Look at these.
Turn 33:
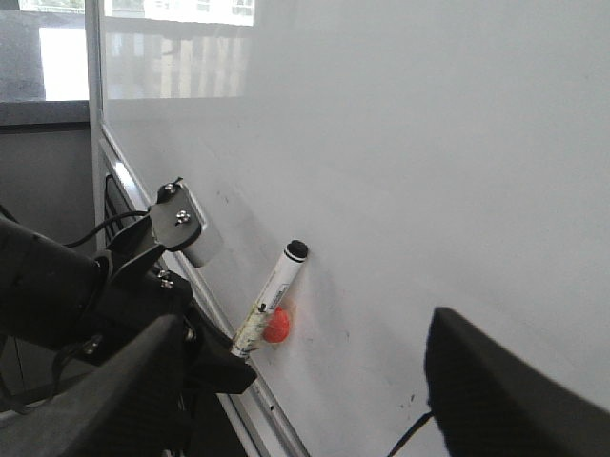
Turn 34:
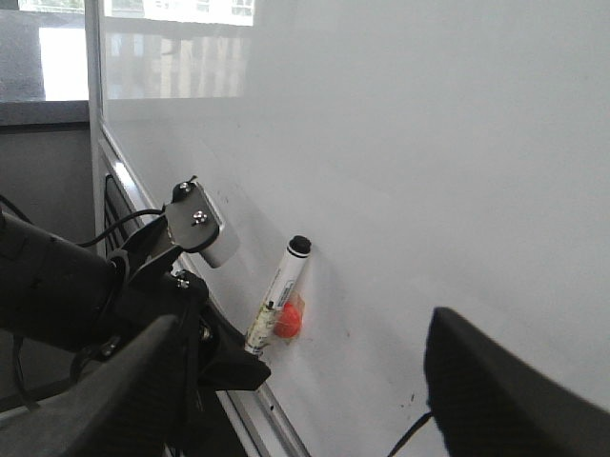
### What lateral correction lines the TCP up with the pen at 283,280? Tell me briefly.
Roughly 15 millimeters left.

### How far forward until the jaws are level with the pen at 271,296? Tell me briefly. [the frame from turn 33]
189 millimeters along the approach axis.

